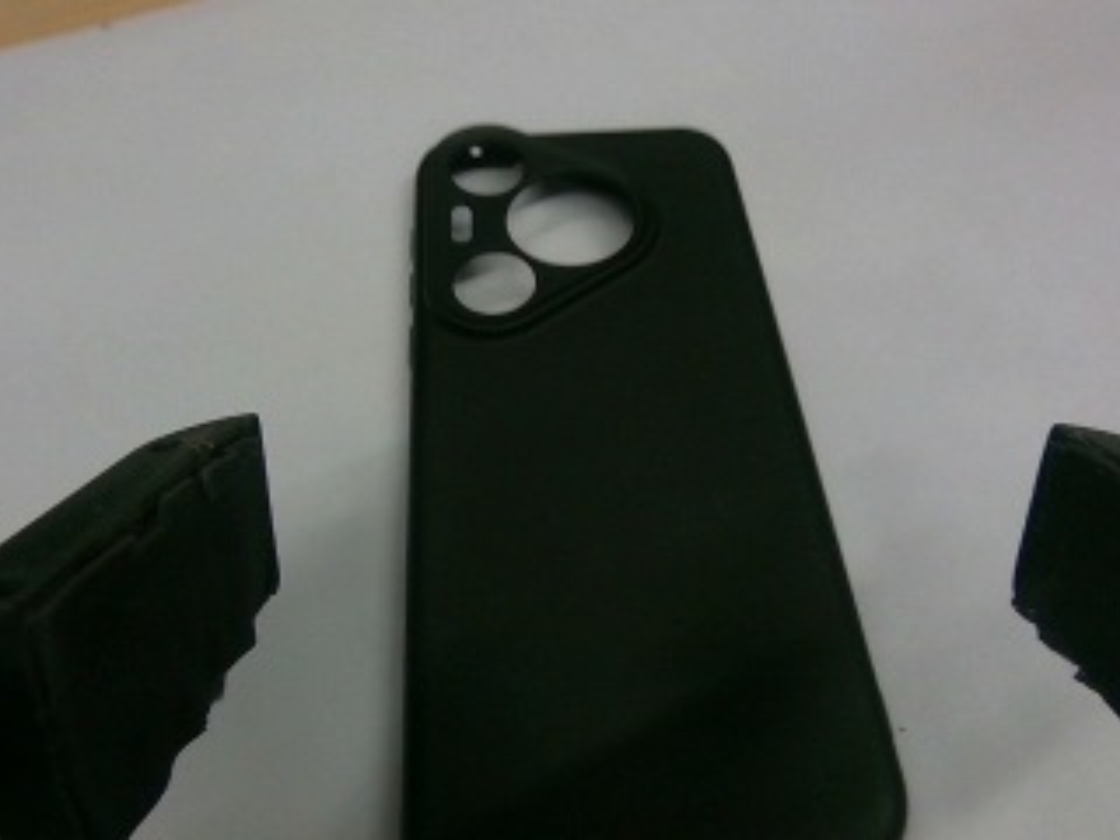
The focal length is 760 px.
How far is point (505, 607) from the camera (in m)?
0.13
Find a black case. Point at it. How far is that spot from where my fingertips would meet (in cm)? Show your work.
Where the fingertips would meet: pixel (639, 471), depth ≈ 11.4 cm
Black case: pixel (621, 509), depth ≈ 13.9 cm
Forward = object depth − fingertip depth = 13.9 − 11.4 = 2.5 cm
Right of the fingertips ≈ -0.1 cm
Down from the fingertips ≈ 0.9 cm
Straight-line distance = √(forward² + right² + down²) = √(2.5² + (-0.1)² + 0.9²) = 2.7 cm
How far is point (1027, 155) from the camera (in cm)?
20.3
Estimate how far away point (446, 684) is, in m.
0.12
